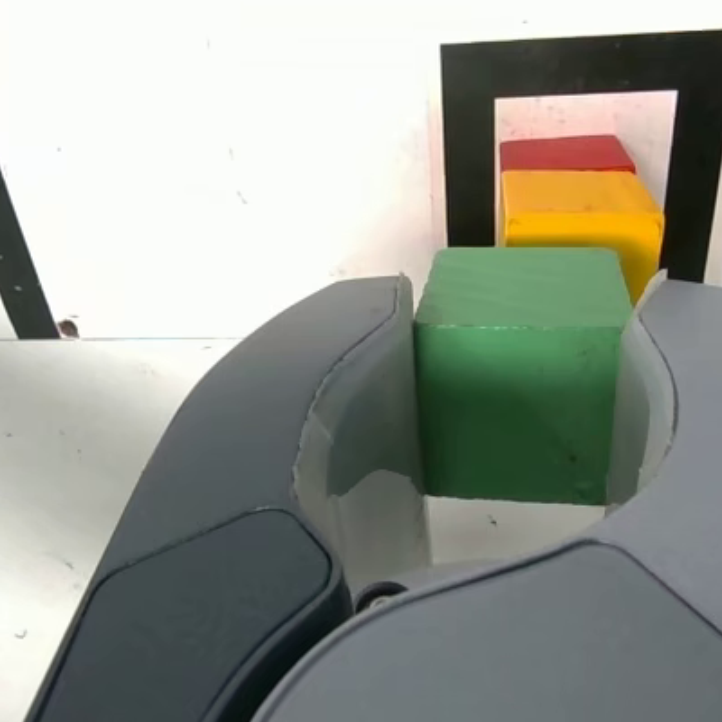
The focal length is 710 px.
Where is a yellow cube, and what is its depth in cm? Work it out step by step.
Pixel: (551, 208)
Edge pixels: (504, 236), (661, 236)
Size in the image = 661 - 504 = 157 px
True size ~ 4.0 cm
Depth = focal length * true size / size in the image = 710 * 4.0 / 157 = 18.1 cm
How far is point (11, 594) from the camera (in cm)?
39.3
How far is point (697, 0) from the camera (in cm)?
22.2
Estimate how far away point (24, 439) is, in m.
0.335
